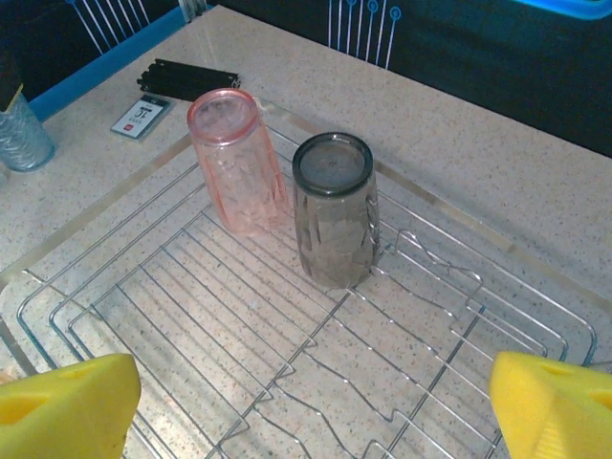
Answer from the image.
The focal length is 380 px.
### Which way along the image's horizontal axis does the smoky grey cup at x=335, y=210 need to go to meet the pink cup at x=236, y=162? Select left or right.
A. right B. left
B

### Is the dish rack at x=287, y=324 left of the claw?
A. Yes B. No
A

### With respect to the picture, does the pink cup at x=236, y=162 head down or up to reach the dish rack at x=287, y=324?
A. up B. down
B

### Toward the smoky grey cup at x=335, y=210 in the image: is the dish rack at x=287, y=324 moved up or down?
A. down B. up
B

